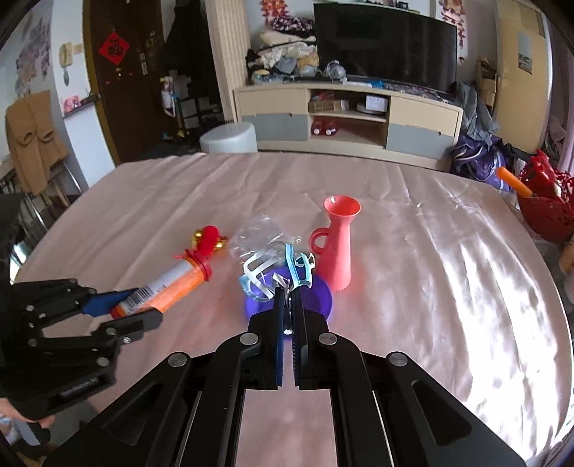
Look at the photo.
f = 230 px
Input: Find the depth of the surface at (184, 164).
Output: 47.8 centimeters
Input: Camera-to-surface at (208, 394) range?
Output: 5.1 centimeters
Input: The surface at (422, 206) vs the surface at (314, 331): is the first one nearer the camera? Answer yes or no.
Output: no
